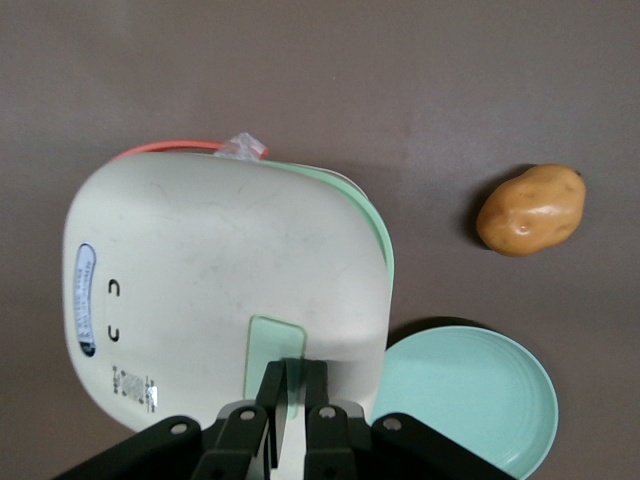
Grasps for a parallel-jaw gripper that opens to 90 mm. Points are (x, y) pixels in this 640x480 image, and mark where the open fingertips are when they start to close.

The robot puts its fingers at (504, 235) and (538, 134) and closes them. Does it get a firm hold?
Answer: No

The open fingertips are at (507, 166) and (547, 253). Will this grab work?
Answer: Yes

